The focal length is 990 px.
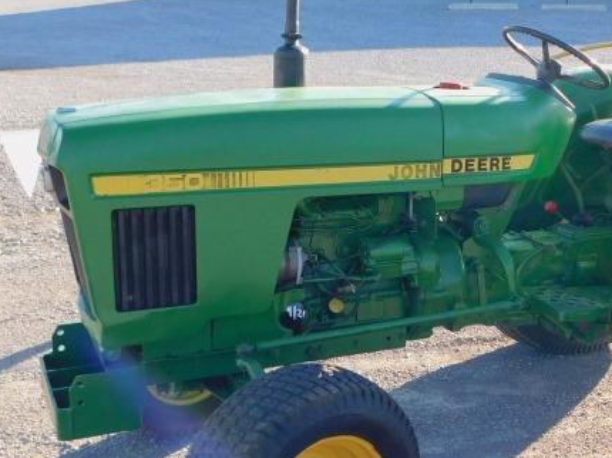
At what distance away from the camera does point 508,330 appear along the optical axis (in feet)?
13.4

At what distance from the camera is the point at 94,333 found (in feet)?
9.46

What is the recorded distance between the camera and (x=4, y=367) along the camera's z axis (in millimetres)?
4161

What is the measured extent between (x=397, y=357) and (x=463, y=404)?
495mm

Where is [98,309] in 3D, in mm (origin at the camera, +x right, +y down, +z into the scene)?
(-546, 215, 2757)

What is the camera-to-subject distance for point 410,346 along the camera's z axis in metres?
4.27

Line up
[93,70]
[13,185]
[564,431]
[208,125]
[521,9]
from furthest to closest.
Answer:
[521,9] → [93,70] → [13,185] → [564,431] → [208,125]

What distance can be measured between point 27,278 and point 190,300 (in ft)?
8.45

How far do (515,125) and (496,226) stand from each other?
356 millimetres

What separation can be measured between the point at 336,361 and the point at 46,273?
172 cm

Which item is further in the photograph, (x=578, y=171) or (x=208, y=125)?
(x=578, y=171)

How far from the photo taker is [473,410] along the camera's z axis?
12.1 feet

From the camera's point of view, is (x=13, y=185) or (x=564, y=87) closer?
(x=564, y=87)

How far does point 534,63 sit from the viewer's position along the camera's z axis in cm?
339

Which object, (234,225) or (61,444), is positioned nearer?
(234,225)

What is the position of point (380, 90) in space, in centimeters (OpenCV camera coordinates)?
(25, -45, 321)

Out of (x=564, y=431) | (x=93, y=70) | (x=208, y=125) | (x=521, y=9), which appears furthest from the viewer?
(x=521, y=9)

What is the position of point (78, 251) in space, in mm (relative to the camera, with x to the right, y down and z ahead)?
(-600, 59, 2767)

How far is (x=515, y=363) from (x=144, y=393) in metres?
1.79

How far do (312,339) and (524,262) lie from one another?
777mm

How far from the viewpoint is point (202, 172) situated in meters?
2.72

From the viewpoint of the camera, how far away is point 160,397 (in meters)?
3.15

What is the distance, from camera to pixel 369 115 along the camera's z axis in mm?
2888
